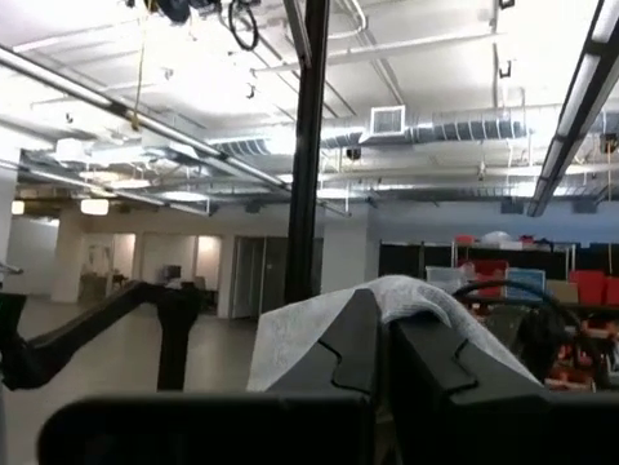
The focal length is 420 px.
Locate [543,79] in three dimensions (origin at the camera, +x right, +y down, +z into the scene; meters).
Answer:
(1.901, -1.240, 3.277)

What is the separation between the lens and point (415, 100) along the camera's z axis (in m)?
3.862

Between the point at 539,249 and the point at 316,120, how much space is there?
393.6cm

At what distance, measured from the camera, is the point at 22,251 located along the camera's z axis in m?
5.368

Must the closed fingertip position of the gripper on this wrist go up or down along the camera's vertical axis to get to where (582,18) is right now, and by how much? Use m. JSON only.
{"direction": "up", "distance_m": 1.415}

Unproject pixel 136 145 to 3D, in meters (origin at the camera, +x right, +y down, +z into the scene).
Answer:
(-2.041, -1.027, 5.065)

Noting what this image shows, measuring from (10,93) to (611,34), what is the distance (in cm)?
493.6

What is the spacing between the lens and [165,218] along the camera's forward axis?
226.23 inches

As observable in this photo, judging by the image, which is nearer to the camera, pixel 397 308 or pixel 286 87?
pixel 397 308

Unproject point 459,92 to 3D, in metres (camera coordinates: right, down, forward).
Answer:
(1.339, -1.243, 3.646)

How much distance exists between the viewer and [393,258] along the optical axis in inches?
188.25

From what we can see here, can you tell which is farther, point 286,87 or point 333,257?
point 333,257

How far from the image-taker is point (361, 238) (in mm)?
5681

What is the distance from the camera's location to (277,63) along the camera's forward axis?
3.522 meters

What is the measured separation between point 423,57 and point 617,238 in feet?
10.105

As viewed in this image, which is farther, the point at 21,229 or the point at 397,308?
the point at 21,229

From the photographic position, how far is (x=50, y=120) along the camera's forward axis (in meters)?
4.851

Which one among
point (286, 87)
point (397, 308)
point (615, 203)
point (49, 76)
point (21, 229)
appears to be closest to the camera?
point (397, 308)

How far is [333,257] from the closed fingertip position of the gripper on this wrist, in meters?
5.623

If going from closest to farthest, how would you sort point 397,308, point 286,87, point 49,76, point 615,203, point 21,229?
point 397,308 < point 49,76 < point 286,87 < point 615,203 < point 21,229

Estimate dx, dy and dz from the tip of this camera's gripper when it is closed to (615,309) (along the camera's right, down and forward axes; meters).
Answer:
(1.394, 0.334, 1.722)

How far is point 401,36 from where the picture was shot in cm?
307.2

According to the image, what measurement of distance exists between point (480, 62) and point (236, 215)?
3.639 m

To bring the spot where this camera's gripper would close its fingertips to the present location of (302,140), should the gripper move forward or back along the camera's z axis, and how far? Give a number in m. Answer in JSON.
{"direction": "forward", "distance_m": 0.611}

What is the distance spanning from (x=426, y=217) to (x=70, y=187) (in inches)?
180.94

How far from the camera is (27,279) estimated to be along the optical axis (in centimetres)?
530.0

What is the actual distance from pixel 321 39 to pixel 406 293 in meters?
0.739
